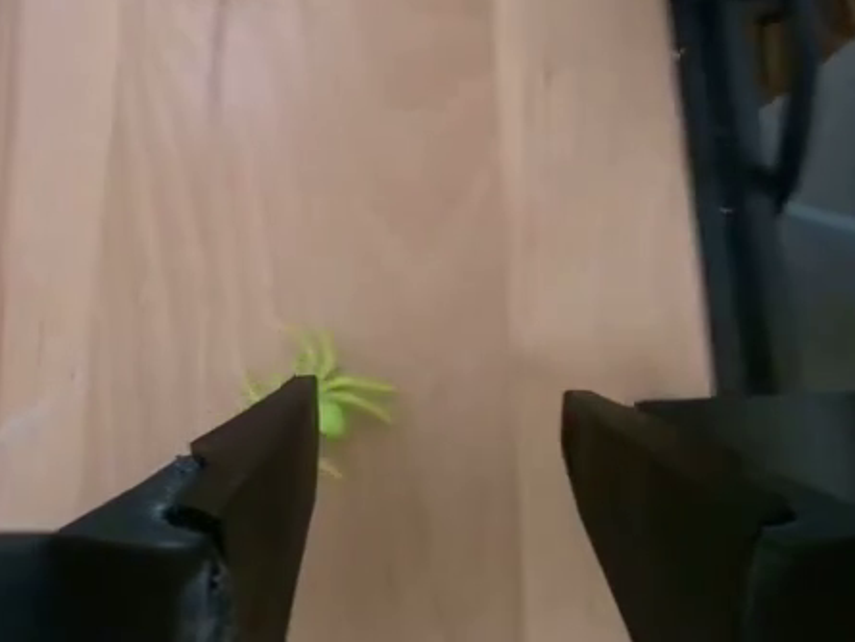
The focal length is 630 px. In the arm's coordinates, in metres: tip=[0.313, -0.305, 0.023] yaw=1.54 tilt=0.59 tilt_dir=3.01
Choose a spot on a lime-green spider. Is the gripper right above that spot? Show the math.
Lime-green spider: pixel (348, 393)
Spot straight below the gripper: (425, 416)
Offset right in the picture ≈ -0.015 m
Offset up in the picture ≈ 0.005 m
Picture right, in the arm's axes = (cos(yaw), sin(yaw)) = (cos(1.54), sin(1.54)) = (0.031, 1.000)
Picture up, in the arm's axes = (-sin(yaw), cos(yaw)) = (-1.000, 0.031)
Move = offset right × picture right + offset up × picture up = -0.015 × (0.031, 1.000) + 0.005 × (-1.000, 0.031) = (-0.005, -0.015) m
Target = tip + move = (0.313, -0.305) + (-0.005, -0.015) = (0.308, -0.320) m
Distance to move = √((-0.005)² + (-0.015)²) = 0.016 m
Lined up (within 0.02 m)? 0.016 < 0.02, so yes
